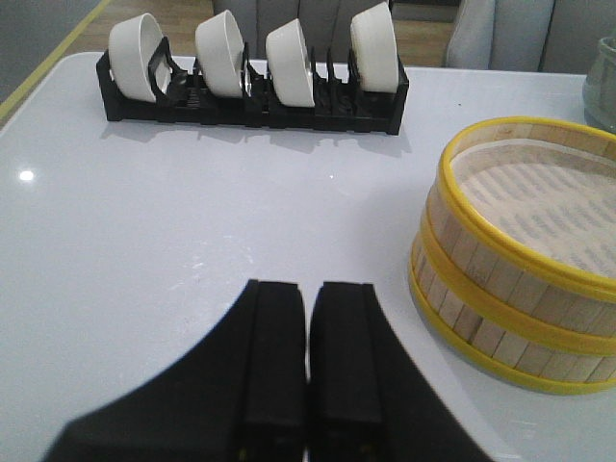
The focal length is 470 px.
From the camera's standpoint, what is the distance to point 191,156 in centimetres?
59.5

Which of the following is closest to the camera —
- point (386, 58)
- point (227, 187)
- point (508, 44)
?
point (227, 187)

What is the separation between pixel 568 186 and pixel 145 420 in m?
0.458

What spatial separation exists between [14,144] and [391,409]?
0.643 meters

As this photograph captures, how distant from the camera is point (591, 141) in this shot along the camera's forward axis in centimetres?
45.5

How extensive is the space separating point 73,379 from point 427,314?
29.4 centimetres

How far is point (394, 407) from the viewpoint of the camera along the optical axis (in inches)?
2.99

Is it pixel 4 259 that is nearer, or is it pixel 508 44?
pixel 4 259

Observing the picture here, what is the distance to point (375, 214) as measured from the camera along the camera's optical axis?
1.756ft

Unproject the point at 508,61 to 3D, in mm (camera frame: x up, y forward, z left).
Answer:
(305, 977, -411)

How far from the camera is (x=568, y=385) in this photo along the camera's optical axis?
1.217ft

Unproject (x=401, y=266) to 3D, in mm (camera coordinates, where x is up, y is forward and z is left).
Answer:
(-57, 477, -94)

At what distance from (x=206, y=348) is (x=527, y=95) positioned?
829 millimetres

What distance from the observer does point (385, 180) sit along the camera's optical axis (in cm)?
58.5

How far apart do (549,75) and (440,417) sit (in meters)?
0.924

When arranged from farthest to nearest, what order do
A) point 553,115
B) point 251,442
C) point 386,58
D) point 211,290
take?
point 553,115 → point 386,58 → point 211,290 → point 251,442

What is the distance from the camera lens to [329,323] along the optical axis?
0.318 feet

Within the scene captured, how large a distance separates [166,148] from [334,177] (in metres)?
0.217

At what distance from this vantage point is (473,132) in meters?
0.434

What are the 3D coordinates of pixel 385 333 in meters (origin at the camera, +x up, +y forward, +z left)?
(-0.025, 0.095, -0.015)

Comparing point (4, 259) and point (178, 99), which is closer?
point (4, 259)

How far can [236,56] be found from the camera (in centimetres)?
64.3

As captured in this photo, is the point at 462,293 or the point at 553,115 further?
the point at 553,115
